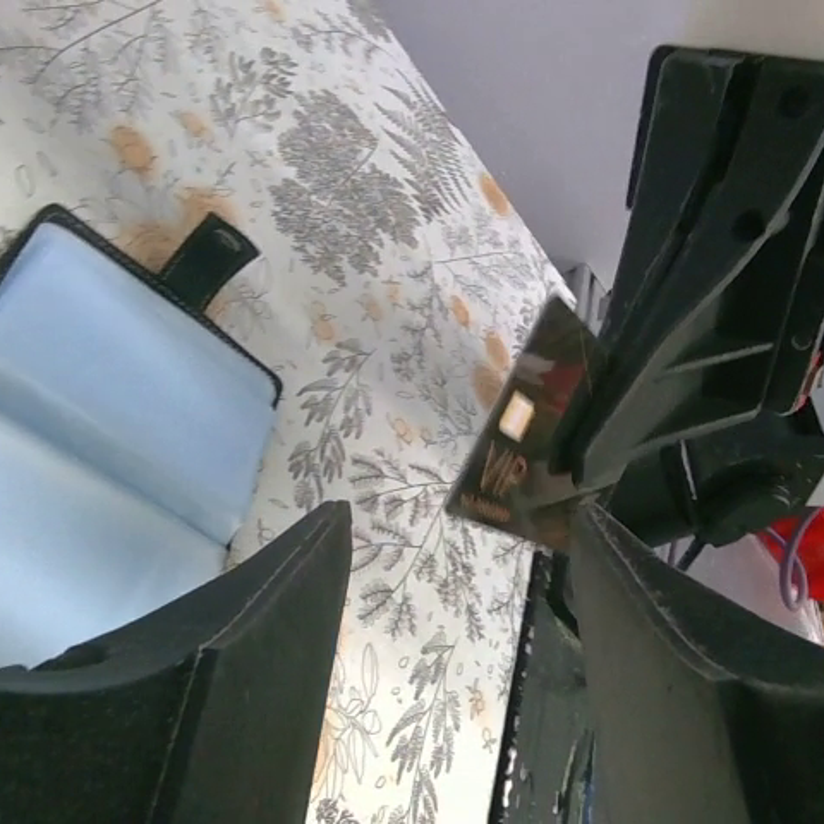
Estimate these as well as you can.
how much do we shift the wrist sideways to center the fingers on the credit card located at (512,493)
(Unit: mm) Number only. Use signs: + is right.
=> 12
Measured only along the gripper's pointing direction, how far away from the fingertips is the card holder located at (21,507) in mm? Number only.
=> 24
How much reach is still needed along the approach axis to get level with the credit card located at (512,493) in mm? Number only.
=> 17
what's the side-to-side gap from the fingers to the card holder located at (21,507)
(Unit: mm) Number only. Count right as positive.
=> -116
